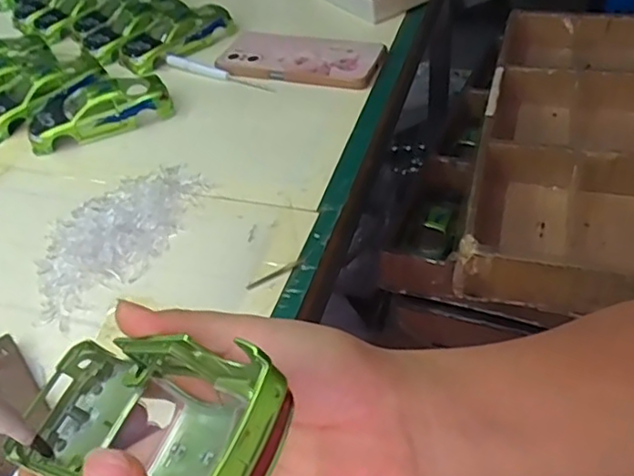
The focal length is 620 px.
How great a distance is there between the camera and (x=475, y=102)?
0.722 metres

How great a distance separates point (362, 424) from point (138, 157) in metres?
0.386

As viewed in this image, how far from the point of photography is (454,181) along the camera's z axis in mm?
652

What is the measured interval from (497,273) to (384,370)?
0.931 ft

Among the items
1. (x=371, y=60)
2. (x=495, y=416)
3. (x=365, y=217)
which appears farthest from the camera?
(x=365, y=217)

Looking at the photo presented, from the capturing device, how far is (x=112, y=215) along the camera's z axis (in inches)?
17.99

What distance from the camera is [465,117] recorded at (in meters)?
0.728

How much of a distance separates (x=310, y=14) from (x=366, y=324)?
44.7 cm

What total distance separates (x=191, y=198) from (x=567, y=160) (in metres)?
0.330

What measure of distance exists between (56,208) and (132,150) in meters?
0.086

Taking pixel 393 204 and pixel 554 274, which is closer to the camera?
pixel 554 274

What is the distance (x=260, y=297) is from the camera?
0.399 metres

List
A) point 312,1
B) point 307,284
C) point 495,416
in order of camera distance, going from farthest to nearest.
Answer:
point 312,1
point 307,284
point 495,416

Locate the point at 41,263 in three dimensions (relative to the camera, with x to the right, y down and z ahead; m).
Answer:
(-0.196, 0.018, 0.439)

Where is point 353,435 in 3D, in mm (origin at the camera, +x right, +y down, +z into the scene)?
(12, 64, 201)

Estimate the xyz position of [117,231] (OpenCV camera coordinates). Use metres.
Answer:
(-0.145, -0.005, 0.445)

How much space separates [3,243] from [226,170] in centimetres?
17.6

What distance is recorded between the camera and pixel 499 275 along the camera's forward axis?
0.470 m

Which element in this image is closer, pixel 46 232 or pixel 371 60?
pixel 46 232

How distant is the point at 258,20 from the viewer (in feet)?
2.541

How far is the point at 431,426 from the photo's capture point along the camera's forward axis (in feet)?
0.694

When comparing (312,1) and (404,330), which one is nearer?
(404,330)

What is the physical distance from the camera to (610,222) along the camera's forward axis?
0.538 m
